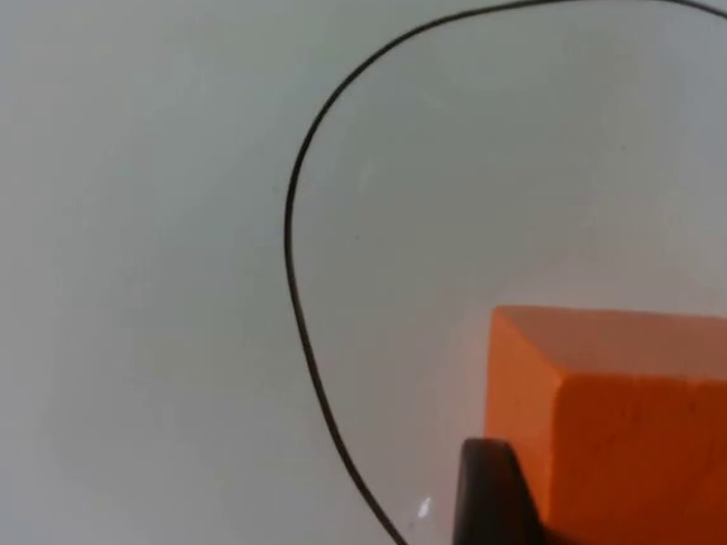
The camera sees point (312,178) at a depth of 14.3 centimetres.
Point (76,516) is at a depth of 15.3 centimetres.
From the lens, point (536,519) is about 9.1 centimetres away.
Looking through the camera, point (321,412) is about 14.8 centimetres away.
The distance between the lens and point (189,226) is 14.6 centimetres.
